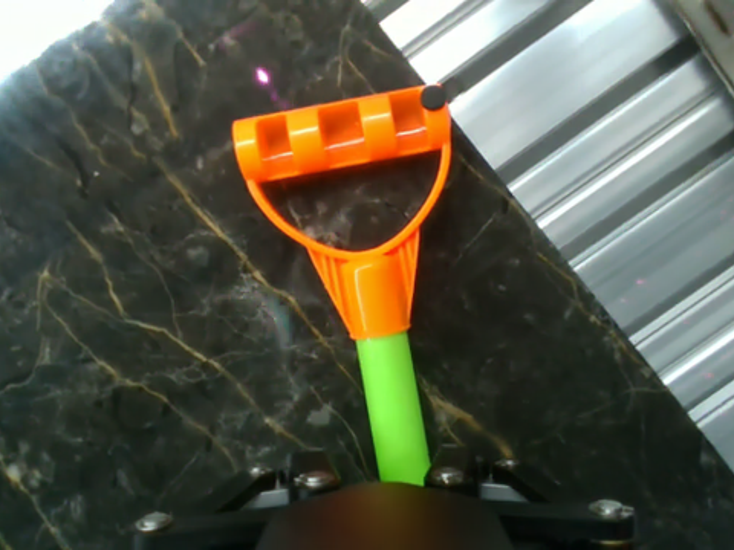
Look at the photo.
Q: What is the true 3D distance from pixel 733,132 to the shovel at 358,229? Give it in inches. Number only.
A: 5.9
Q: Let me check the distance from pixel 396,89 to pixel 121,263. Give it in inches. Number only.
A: 4.9
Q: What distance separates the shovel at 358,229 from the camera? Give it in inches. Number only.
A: 10.5
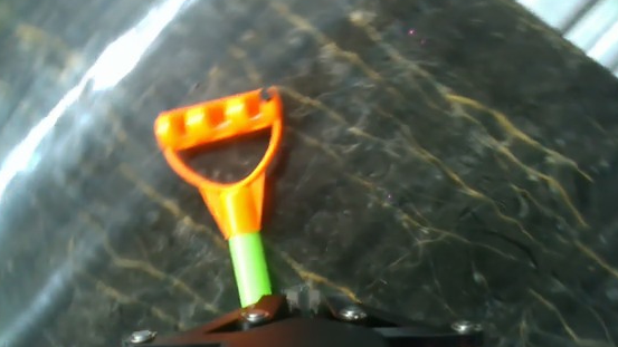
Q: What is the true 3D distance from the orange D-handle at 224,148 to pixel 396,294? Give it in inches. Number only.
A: 5.7
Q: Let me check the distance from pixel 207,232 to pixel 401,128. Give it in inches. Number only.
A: 5.7
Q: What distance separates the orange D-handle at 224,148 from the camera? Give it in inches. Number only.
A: 13.2
